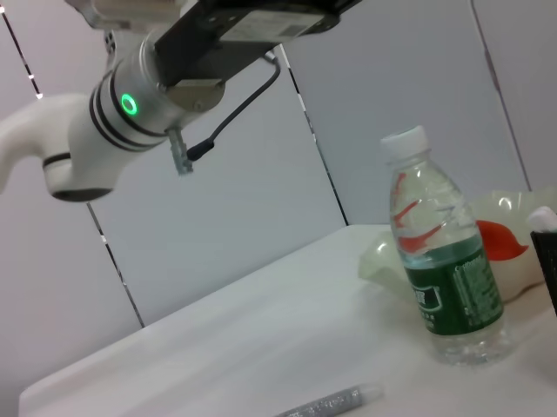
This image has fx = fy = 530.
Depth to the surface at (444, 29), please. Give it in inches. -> 24.7 in
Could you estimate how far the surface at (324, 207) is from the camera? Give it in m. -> 0.958 m
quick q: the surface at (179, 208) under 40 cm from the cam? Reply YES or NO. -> NO
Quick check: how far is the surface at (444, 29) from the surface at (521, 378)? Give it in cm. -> 42.8 cm
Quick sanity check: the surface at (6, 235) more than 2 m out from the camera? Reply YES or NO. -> NO
